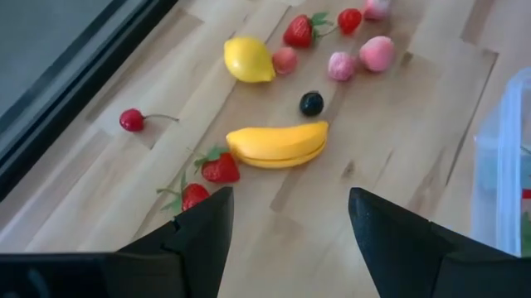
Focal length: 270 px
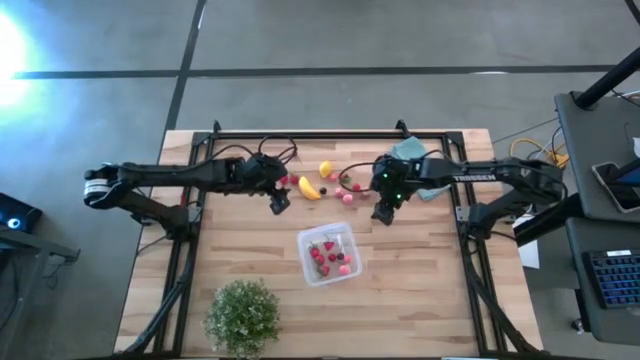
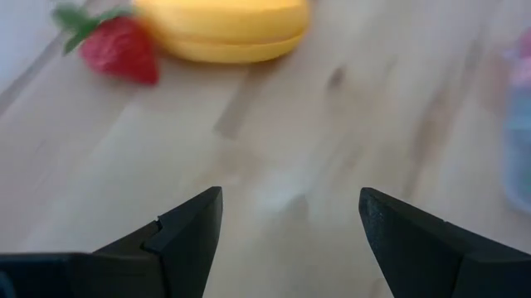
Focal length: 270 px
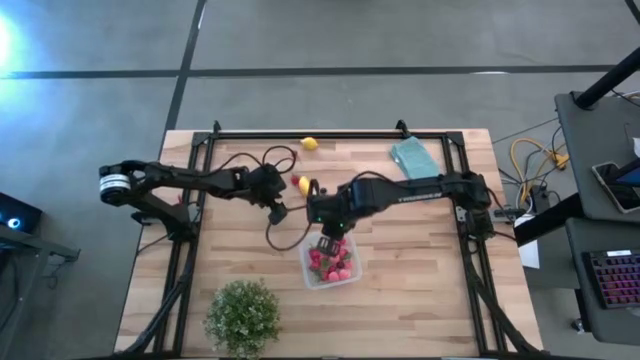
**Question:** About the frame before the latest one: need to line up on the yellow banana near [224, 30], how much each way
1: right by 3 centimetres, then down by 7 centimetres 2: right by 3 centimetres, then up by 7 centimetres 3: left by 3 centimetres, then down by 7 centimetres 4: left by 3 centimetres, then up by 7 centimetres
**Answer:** 4: left by 3 centimetres, then up by 7 centimetres

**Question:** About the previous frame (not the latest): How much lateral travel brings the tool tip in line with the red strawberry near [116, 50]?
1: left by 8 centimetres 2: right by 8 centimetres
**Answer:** 1: left by 8 centimetres

